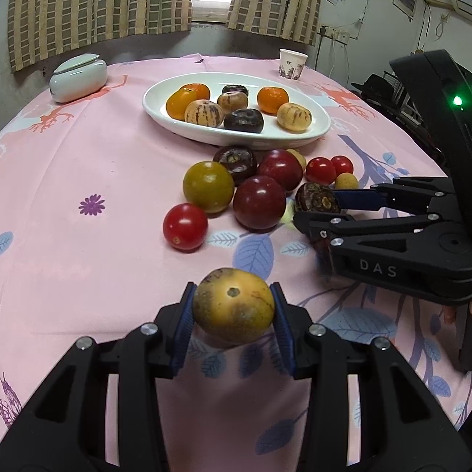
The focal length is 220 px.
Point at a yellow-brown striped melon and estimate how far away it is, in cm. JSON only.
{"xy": [233, 310], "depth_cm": 9.2}
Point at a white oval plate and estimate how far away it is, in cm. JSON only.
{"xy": [316, 122], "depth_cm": 27.3}
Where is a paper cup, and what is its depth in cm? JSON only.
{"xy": [292, 64], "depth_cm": 41.5}
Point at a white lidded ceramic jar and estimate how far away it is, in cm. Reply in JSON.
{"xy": [78, 78], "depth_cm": 28.3}
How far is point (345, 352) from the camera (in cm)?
6.1
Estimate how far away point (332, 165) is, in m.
0.202
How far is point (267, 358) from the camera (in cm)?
11.2
